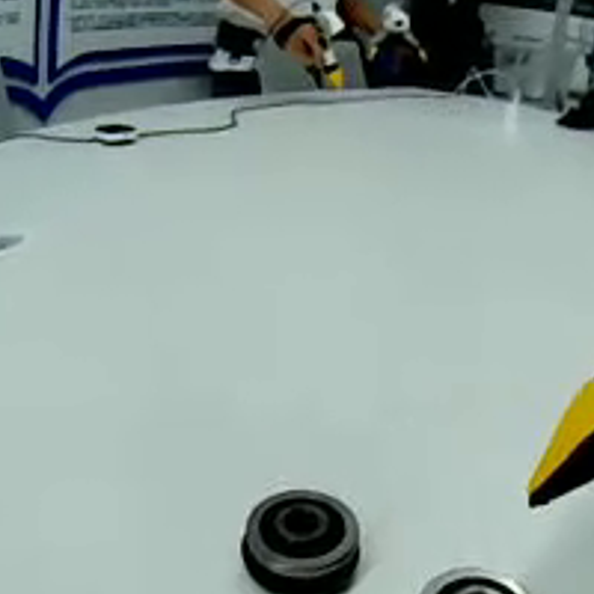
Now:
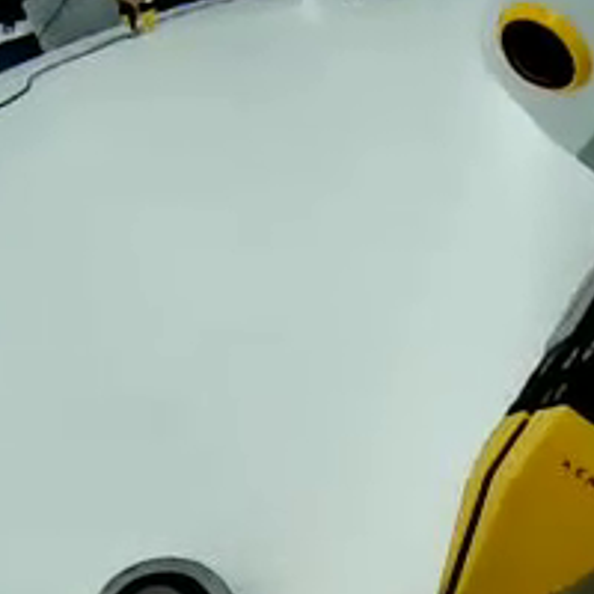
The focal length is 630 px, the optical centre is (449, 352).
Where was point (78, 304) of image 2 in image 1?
[279, 319]
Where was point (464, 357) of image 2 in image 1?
hidden
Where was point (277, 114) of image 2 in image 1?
[465, 221]
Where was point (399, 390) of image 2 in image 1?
[505, 447]
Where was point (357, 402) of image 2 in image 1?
[474, 446]
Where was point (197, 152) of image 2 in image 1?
[393, 233]
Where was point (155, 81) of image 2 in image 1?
[365, 157]
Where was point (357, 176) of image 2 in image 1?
[518, 291]
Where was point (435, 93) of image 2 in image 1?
out of view
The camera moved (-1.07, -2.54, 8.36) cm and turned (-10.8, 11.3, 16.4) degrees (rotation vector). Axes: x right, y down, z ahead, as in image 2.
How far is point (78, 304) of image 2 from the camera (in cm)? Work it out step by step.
Match in image 1: (279, 319)
Lens distortion: too large to triangulate
Depth ≈ 27.2 cm
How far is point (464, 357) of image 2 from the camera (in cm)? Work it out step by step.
Match in image 1: hidden, so can't triangulate
Depth ≈ 23.8 cm
